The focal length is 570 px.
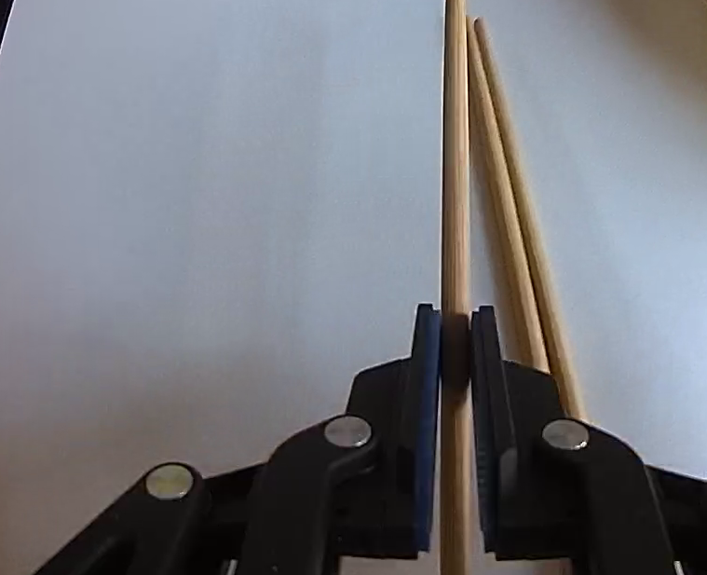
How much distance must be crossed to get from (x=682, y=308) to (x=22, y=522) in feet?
0.861

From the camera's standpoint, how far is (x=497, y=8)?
21.8 cm

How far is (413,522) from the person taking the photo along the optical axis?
0.232ft

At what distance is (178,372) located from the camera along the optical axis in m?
0.193

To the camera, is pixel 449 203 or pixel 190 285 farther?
pixel 190 285

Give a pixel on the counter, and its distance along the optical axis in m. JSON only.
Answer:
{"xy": [230, 115], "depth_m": 0.215}

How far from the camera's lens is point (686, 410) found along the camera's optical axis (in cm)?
17.3

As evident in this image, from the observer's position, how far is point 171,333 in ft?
0.644

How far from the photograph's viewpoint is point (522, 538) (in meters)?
0.069

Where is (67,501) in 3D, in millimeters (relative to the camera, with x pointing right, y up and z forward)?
(-108, -83, 184)

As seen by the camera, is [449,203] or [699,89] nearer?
[449,203]

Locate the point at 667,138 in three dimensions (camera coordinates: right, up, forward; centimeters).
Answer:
(12.5, 5.7, 19.8)

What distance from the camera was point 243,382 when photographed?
19.0cm

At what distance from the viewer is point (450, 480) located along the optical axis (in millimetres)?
123

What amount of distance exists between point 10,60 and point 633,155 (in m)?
0.294

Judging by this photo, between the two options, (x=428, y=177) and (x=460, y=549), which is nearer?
(x=460, y=549)

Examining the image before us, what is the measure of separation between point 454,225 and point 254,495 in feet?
0.283

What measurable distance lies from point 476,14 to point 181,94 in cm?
13.0
